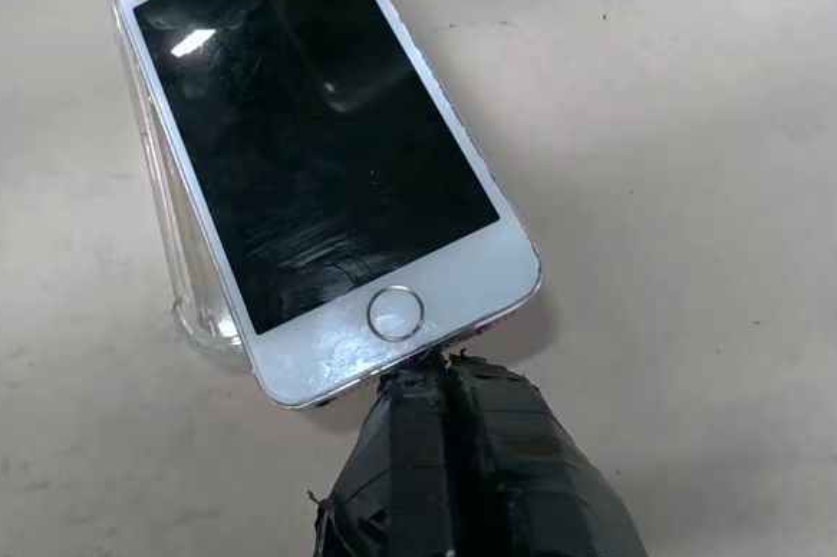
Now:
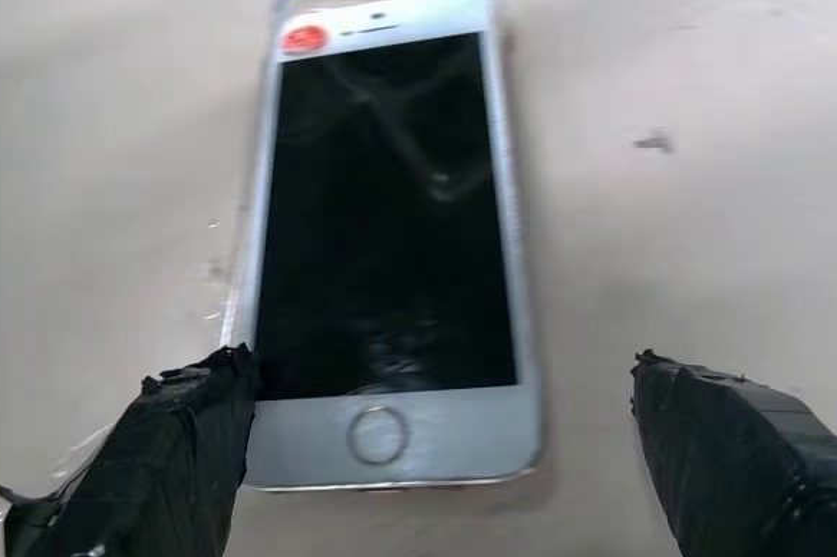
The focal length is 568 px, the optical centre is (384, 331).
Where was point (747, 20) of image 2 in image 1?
[570, 37]
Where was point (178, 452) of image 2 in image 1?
on the gripper
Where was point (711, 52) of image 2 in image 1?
[523, 70]
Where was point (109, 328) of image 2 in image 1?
out of view
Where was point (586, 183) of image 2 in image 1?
hidden
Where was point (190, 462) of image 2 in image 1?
on the gripper
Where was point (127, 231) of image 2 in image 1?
out of view
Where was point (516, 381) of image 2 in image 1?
moved
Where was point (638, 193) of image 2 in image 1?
hidden
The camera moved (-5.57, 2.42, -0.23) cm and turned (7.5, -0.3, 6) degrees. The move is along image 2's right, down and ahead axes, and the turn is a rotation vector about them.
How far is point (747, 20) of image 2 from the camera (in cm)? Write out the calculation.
Same point in image 1: (570, 37)
Lens distortion: small
Corrected for the turn = (570, 37) rotated by (-7.5, 0.3, -6) degrees = (536, 109)
Disparity in x = 536 - 747 = -211 px
Pixels from centre = 536 - 384 = 152 px
Depth = (focal length · move right - pixels from centre · move ahead) / disparity = (568 · (-5.57) - 152 · (-0.23)) / (-211) = (-3163.76 - (-34.96)) / (-211) = -3128.8 / (-211) = 14.8 cm
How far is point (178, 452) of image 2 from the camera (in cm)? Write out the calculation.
Same point in image 1: it moves with the camera, so can't triangulate
Estimated depth ≈ 6.8 cm
